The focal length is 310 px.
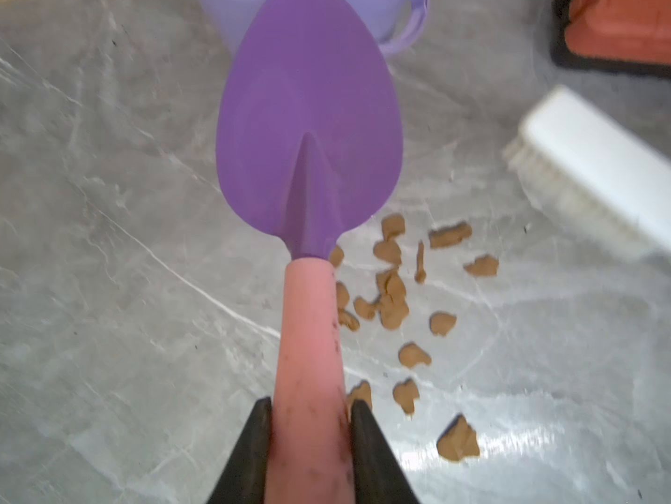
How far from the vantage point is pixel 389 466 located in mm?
68

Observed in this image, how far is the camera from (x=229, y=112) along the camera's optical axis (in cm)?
11.3

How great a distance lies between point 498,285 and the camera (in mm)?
317

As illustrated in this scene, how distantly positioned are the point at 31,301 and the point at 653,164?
0.506m

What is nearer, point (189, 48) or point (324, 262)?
point (324, 262)

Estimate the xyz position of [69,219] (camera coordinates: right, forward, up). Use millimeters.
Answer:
(-298, 325, 34)

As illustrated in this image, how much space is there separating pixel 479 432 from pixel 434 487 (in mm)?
61

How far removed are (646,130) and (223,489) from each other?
1.482 ft

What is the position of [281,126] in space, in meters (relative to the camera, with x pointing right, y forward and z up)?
(-0.021, 0.114, 0.044)

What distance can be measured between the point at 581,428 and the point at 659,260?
16.2 cm

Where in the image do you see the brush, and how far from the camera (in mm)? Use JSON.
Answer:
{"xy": [620, 192], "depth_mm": 148}

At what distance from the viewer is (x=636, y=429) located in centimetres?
30.4

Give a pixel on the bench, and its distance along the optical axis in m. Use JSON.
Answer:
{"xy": [551, 402], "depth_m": 0.306}

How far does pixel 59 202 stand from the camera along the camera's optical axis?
12.87 inches

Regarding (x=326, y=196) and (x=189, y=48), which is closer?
(x=326, y=196)

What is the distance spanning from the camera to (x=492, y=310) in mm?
315

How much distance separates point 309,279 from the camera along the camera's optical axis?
0.316 feet

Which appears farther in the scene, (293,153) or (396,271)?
(396,271)

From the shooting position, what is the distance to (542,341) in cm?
31.2
